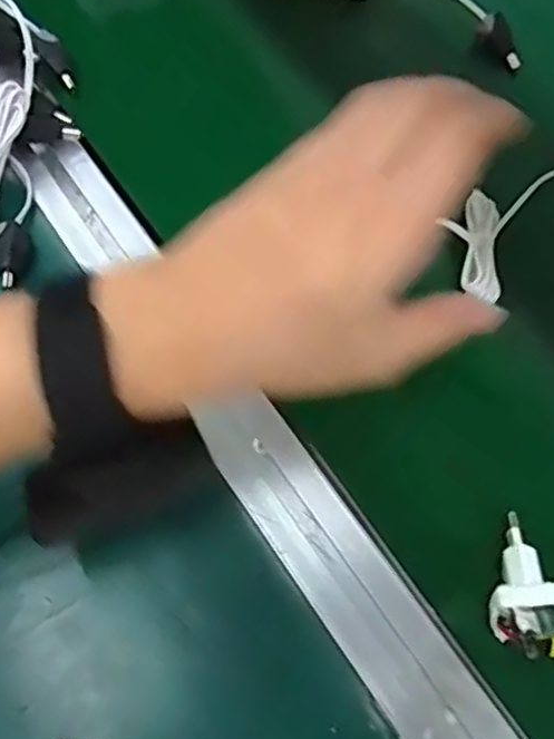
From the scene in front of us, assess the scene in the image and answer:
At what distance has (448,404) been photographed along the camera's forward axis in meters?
0.533

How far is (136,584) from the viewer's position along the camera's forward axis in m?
0.338

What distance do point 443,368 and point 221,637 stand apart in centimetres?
27.2

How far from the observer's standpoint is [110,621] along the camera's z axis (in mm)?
331

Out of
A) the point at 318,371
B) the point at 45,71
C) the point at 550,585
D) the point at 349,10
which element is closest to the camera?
the point at 318,371

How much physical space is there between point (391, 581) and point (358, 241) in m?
0.172

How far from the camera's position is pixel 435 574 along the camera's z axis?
51.7 centimetres

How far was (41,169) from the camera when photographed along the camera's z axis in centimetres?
40.3

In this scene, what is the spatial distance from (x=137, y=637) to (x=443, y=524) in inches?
10.22

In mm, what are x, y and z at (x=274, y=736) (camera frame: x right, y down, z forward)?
(-1, 162, 331)

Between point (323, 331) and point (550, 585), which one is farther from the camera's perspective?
point (550, 585)

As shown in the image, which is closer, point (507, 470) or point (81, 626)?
point (81, 626)

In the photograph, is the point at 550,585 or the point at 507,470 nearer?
the point at 550,585

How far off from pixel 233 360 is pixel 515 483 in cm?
33.0

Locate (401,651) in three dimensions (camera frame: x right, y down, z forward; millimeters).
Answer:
(54, 123, 329)

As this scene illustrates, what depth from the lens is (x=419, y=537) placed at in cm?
52.2

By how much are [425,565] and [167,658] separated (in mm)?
238

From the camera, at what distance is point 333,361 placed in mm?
266

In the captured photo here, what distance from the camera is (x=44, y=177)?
0.403 metres

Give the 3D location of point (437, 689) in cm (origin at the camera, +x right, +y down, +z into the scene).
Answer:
(6.8, 13.7, 32.3)

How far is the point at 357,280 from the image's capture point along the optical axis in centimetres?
24.7

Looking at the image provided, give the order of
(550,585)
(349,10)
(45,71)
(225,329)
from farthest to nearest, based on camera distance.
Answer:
1. (349,10)
2. (45,71)
3. (550,585)
4. (225,329)

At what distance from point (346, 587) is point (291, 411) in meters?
0.214
